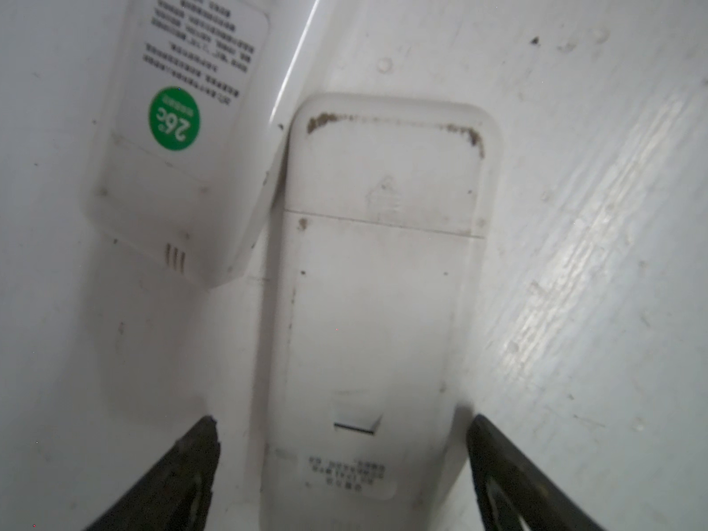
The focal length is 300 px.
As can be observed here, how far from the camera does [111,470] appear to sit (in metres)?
0.119

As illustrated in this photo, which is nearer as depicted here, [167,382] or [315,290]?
[315,290]

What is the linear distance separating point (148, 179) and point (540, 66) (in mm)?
109

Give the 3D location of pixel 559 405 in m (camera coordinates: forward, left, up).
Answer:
(0.095, -0.062, -0.040)

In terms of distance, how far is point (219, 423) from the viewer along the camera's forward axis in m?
0.110

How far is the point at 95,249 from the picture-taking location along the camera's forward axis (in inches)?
4.09

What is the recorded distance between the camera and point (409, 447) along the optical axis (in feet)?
0.283

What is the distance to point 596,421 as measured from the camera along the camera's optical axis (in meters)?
0.094

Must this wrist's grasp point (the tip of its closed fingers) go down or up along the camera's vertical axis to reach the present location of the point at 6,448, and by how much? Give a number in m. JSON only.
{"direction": "down", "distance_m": 0.026}

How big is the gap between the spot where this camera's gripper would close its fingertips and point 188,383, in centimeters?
5.9

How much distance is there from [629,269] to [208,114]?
120 mm

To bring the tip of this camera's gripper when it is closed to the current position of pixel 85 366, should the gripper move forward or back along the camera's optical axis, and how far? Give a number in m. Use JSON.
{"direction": "forward", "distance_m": 0.018}

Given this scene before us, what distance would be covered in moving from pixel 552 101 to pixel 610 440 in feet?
0.309

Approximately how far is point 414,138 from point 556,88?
41 mm

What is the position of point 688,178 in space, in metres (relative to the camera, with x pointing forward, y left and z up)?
(0.081, -0.086, 0.021)

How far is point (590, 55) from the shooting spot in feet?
0.258

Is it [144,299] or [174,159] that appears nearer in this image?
[174,159]

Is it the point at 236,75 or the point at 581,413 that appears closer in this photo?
the point at 236,75

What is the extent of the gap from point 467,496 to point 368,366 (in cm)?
6.1

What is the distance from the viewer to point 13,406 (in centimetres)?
12.0

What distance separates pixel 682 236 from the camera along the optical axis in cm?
8.3

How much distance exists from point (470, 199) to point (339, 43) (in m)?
0.056

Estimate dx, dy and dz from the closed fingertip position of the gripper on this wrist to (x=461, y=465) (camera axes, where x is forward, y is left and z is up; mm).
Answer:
(7, -41, -13)

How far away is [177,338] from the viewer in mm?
106

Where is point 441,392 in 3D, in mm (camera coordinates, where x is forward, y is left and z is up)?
(83, -24, -32)
